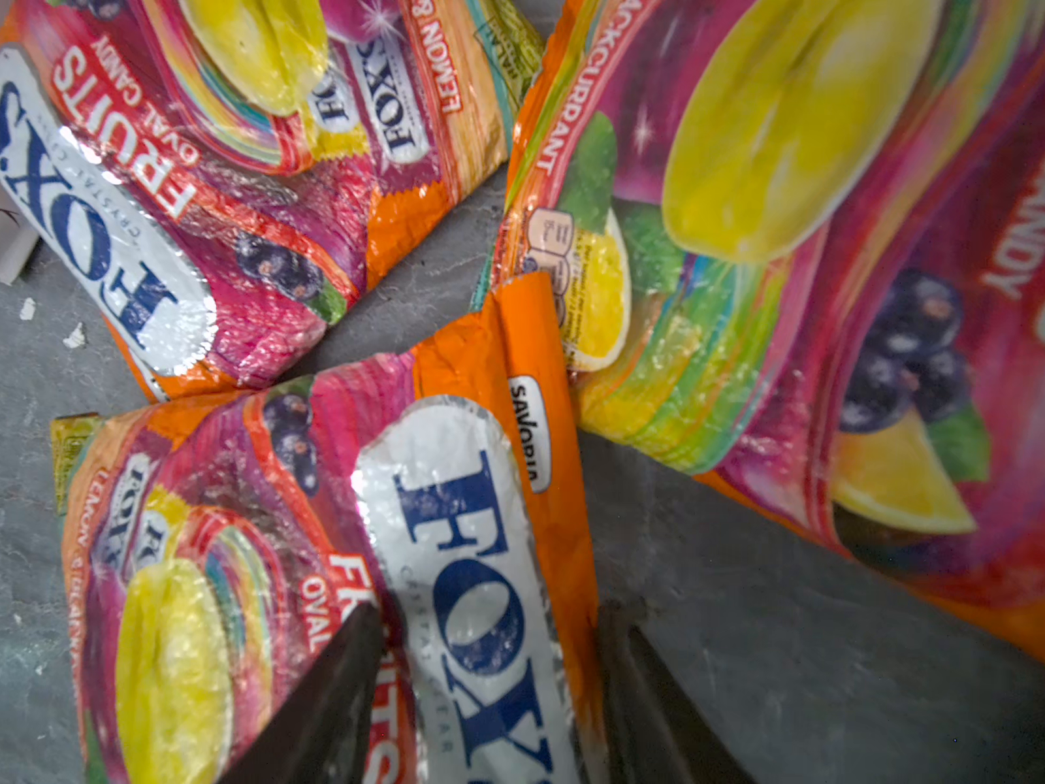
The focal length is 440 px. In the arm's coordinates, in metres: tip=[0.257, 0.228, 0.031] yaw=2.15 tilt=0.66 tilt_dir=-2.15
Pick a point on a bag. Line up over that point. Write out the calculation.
Bag: at (167, 203)
Where the gripper would land: (480, 629)
Error right in the image ~ -0.079 m
Error up in the image ~ 0.093 m
Image right, in the arm's axes = (cos(yaw), sin(yaw)) = (cos(2.15), sin(2.15)) = (-0.547, 0.837)
Image up, in the arm's axes = (-sin(yaw), cos(yaw)) = (-0.837, -0.547)
Move = error right * image right + error up * image up = -0.079 * (-0.547, 0.837) + 0.093 * (-0.837, -0.547) = (-0.035, -0.117) m
New position = tip + move = (0.257, 0.228) + (-0.035, -0.117) = (0.222, 0.111) m
Length of the move = sqrt((-0.035)**2 + (-0.117)**2) = 0.122 m
Lined up before the move (within 0.02 m)? 0.122 >= 0.02, so no
